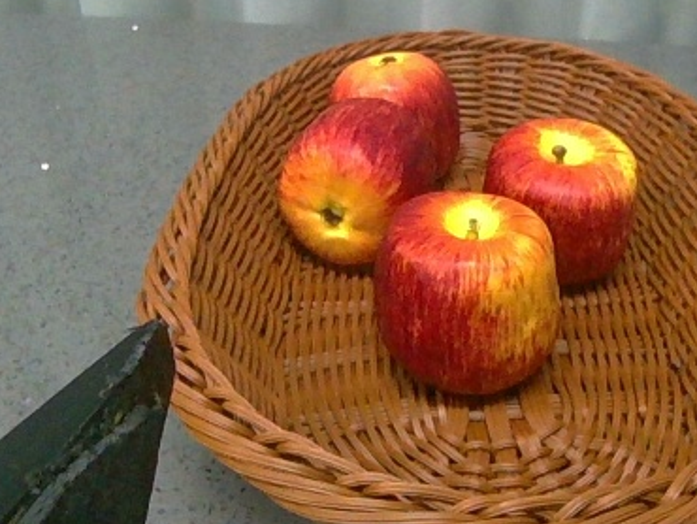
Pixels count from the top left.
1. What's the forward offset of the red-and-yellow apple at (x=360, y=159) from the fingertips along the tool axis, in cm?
It's 19.3cm.
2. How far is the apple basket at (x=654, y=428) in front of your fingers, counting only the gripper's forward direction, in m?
0.105m more.
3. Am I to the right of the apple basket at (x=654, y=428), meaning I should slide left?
no
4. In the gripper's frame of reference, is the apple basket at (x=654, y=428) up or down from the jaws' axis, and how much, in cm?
You'd move 13.9cm down.
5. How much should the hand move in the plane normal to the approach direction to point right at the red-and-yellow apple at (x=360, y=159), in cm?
You'd move 2.8cm left and 7.9cm down.
